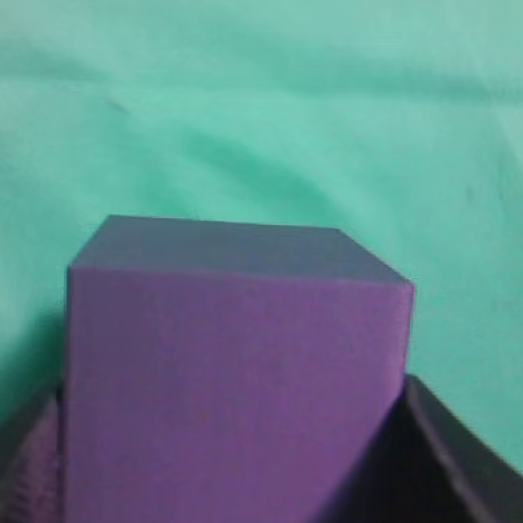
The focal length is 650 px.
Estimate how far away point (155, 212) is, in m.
0.202
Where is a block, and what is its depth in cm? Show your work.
Location: (236, 355)
Opposite edges: (65, 398), (389, 410)
Size in the image = √((389 - 65)² + (410 - 398)²) = 324 px
Real size ≈ 5.3 cm
Depth = focal length · real size / size in the image = 650 · 5.3 / 324 = 10.6 cm
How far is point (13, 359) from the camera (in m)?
0.207
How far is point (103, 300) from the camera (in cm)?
10.2
